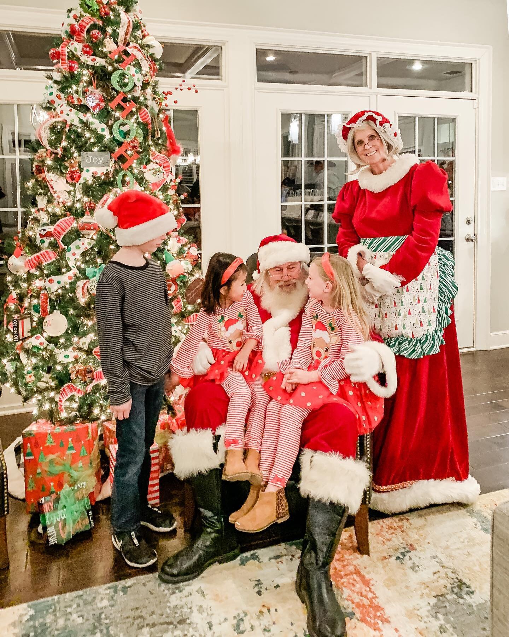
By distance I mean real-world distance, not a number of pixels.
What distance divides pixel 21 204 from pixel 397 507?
2.93 m

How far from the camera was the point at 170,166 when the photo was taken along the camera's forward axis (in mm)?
2721

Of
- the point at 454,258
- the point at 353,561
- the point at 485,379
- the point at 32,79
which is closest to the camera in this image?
the point at 353,561

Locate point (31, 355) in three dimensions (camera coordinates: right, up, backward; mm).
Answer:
(-1059, -177, -2594)

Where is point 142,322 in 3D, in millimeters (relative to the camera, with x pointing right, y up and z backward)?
(-384, -14, -1878)

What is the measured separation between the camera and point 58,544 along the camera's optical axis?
2107mm

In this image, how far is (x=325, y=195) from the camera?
4422 mm

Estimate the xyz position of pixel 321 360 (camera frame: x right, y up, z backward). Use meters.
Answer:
(0.25, -0.16, -2.04)

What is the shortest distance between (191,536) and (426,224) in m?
1.51

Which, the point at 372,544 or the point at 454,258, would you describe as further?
the point at 454,258

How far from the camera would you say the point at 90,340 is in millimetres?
2598

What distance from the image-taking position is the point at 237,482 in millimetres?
1996

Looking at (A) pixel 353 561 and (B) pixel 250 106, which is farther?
(B) pixel 250 106

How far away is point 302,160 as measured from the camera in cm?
430

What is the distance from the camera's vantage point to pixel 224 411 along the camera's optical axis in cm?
200

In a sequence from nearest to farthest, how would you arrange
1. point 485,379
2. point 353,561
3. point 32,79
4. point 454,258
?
point 353,561, point 32,79, point 485,379, point 454,258

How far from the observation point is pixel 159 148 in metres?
2.74

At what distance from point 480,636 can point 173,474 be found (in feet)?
5.19

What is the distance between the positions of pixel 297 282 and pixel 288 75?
253cm

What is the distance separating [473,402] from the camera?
3590mm

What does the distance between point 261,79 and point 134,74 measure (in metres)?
1.76

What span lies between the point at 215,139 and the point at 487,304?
2824 millimetres
